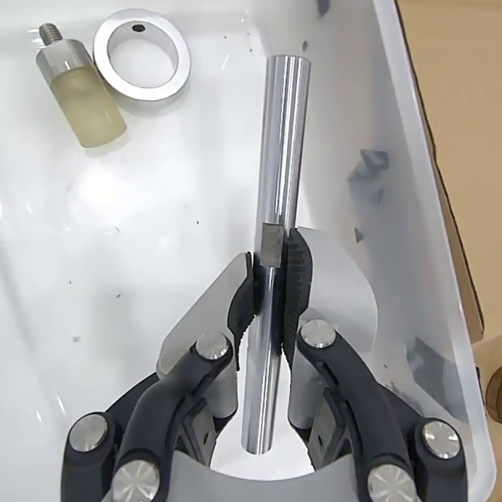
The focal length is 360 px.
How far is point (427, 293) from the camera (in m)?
0.159
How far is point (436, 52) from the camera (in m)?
0.214
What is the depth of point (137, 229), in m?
0.199
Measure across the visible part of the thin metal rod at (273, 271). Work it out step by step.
Actual span ≈ 14.2 cm
Edge pixels: (260, 452), (289, 55)
Apparent span = √((289 - 260)² + (452 - 55)²) = 398 px
